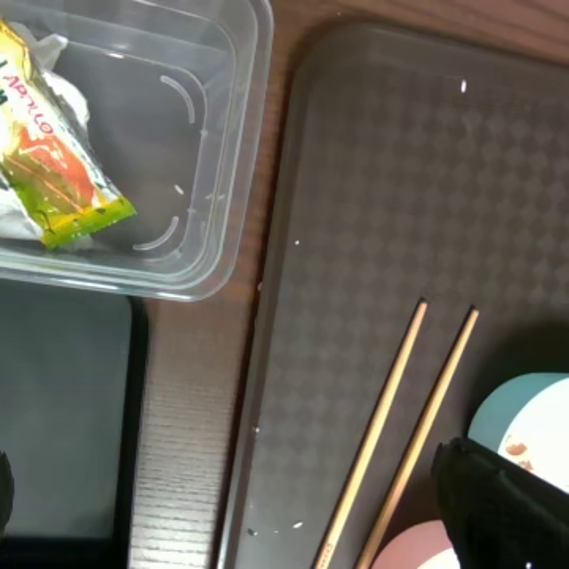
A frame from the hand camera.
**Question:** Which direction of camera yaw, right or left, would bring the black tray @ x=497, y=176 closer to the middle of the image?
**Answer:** right

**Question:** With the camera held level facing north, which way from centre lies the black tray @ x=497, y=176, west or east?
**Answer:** east

